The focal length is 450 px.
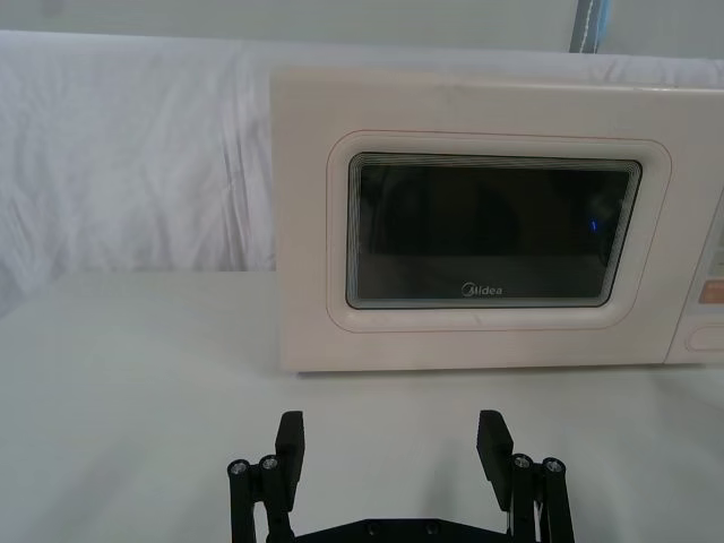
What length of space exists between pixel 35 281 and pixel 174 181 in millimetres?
268

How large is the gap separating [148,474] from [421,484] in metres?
0.19

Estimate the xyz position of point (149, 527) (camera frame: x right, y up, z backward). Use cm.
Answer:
(-13.6, -16.1, -27.9)

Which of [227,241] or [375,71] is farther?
[227,241]

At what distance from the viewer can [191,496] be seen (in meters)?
0.30

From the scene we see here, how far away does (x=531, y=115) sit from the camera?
1.041 feet

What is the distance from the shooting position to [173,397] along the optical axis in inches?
15.33

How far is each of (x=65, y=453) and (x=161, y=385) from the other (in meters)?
0.09

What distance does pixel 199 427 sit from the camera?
359 millimetres

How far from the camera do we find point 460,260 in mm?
366

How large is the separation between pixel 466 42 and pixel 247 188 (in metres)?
0.52

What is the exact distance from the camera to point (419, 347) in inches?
15.36

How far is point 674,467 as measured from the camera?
0.33 meters

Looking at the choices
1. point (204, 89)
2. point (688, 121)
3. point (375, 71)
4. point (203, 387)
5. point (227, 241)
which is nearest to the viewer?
point (375, 71)

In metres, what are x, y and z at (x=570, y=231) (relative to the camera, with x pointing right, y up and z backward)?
(0.167, 0.033, -0.364)

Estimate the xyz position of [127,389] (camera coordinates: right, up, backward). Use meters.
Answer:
(-0.212, -0.105, -0.397)

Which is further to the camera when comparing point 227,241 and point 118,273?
point 227,241

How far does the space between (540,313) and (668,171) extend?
5.83 inches

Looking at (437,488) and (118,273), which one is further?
(118,273)

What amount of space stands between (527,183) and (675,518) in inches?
9.73

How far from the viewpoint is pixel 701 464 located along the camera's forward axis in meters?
0.33

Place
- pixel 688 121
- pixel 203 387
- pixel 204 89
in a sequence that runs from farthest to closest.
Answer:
pixel 204 89
pixel 203 387
pixel 688 121

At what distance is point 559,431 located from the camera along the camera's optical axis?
0.35 metres
